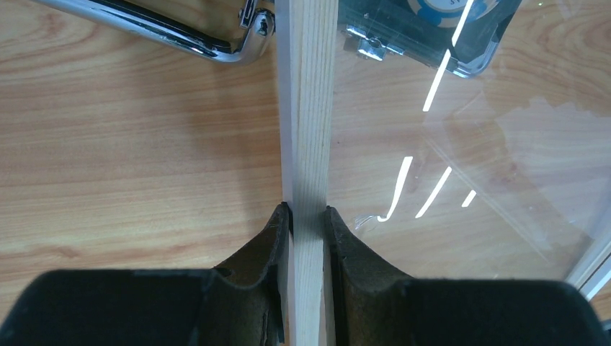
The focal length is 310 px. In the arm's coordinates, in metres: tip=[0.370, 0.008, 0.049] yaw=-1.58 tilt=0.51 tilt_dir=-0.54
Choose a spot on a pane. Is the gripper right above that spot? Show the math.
Pane: pixel (501, 215)
Where the gripper would land: (308, 212)
Error right in the image ≈ 0.187 m
Error up in the image ≈ -0.062 m
Image right, in the arm's axes = (cos(yaw), sin(yaw)) = (cos(-1.58), sin(-1.58)) = (-0.009, -1.000)
Image up, in the arm's axes = (-sin(yaw), cos(yaw)) = (1.000, -0.009)
Move = error right * image right + error up * image up = 0.187 * (-0.009, -1.000) + (-0.062) * (1.000, -0.009) = (-0.064, -0.186) m
Goal = tip + move = (0.370, 0.008) + (-0.064, -0.186) = (0.306, -0.178) m
Length of the move = sqrt((-0.064)^2 + (-0.186)^2) = 0.197 m
Lined up (within 0.02 m)? 0.197 >= 0.02, so no
